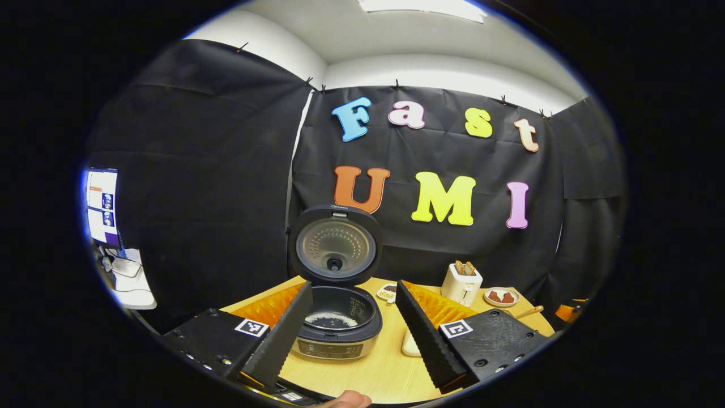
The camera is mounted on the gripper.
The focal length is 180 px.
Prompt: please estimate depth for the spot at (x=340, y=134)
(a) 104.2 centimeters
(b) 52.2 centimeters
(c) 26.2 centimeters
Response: (a)

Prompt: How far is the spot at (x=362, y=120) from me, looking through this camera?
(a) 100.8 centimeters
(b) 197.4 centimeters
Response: (a)

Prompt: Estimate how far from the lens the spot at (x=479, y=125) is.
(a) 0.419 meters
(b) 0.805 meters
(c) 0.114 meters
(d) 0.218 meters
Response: (b)

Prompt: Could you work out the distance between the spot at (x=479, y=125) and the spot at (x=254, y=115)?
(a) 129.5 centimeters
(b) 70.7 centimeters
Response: (a)

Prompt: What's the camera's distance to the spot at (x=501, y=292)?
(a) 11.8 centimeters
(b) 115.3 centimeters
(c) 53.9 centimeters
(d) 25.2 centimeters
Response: (c)

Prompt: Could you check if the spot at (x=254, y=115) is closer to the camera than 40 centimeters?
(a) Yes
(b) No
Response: (b)

